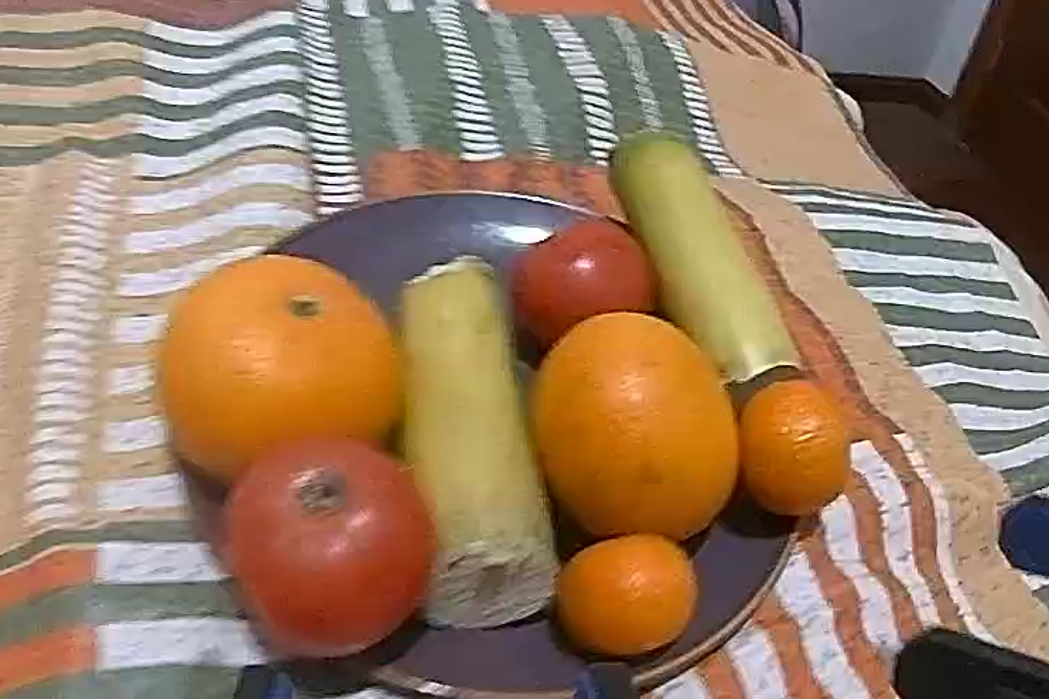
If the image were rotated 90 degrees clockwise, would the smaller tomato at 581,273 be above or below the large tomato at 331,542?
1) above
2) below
2)
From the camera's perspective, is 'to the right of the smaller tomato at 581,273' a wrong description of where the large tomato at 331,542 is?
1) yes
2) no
1)
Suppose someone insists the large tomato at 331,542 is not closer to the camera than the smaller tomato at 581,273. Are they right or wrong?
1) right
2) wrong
2)
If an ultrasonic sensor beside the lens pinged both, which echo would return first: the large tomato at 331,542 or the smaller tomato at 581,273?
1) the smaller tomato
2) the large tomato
2)
